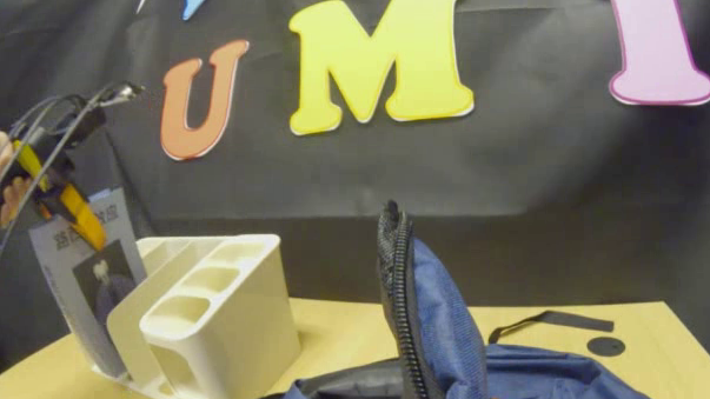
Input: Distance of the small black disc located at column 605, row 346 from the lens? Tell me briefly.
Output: It's about 15.7 inches away.
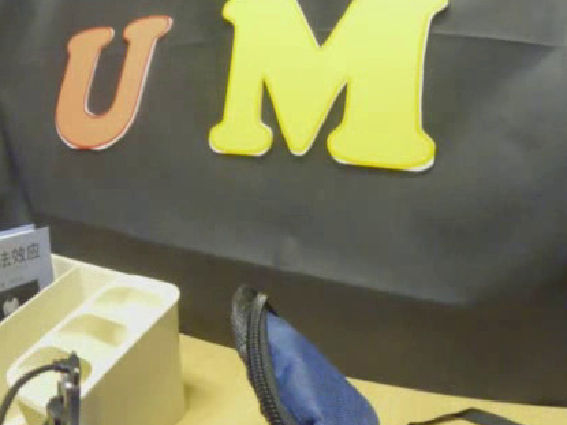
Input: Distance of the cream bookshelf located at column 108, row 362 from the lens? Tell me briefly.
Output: It's about 15.1 inches away.
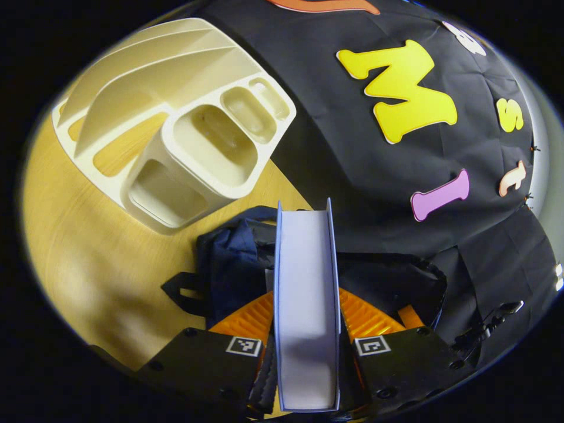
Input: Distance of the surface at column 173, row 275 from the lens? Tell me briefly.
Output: It's about 7.8 inches away.
